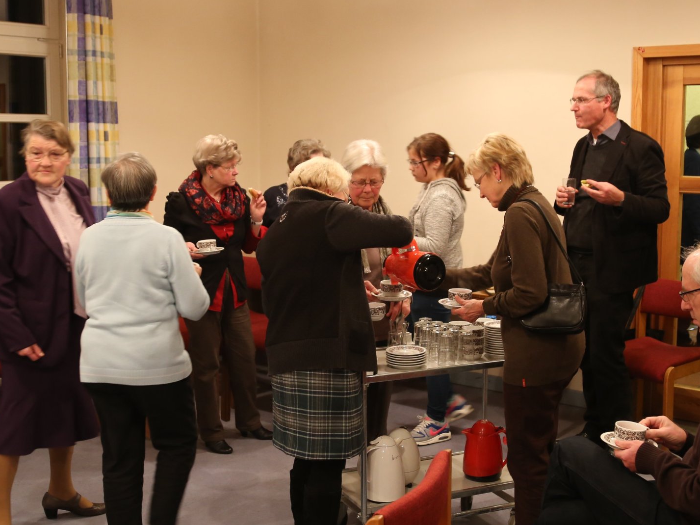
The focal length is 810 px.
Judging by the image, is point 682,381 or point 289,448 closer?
point 289,448

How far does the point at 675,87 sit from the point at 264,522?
10.4 ft

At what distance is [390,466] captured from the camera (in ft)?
9.73

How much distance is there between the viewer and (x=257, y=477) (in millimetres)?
3802

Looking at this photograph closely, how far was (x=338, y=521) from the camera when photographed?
9.35ft

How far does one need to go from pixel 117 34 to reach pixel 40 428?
336 centimetres

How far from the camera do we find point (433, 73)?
5361 millimetres

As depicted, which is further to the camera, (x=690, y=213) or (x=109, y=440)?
(x=690, y=213)

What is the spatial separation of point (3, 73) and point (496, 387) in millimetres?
3757

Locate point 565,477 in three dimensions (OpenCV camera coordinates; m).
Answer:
(0.63, 0.63, 2.35)

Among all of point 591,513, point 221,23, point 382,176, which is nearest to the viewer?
point 591,513

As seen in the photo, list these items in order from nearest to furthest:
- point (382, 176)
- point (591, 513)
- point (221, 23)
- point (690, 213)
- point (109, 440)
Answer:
point (591, 513), point (109, 440), point (382, 176), point (690, 213), point (221, 23)

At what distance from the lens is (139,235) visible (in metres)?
2.50

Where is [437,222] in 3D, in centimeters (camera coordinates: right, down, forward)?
(43, -20, 395)

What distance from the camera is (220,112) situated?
6.27m

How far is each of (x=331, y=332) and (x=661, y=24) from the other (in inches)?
115

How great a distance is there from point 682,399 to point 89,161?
389 centimetres

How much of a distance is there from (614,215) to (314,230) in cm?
182

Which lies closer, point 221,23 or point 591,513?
point 591,513

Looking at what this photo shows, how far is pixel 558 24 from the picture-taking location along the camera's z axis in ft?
15.5

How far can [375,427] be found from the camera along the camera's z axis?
342cm

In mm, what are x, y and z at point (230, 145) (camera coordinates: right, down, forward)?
(-572, -561, 3871)

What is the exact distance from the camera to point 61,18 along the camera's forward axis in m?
5.34
